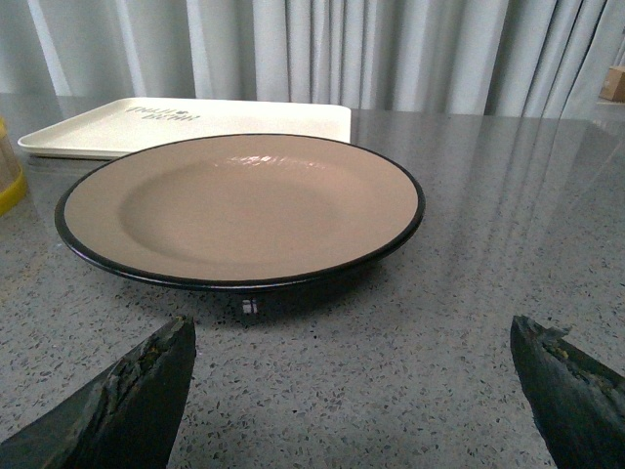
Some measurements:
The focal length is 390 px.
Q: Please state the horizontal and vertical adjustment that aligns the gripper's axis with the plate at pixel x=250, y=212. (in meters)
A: Move the gripper 0.054 meters left and 0.054 meters down.
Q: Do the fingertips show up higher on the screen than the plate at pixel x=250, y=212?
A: No.
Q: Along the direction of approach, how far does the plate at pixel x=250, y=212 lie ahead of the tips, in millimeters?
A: Looks like 177 millimeters.
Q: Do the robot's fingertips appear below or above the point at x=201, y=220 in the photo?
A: In the photo, the robot's fingertips are below the point at x=201, y=220.
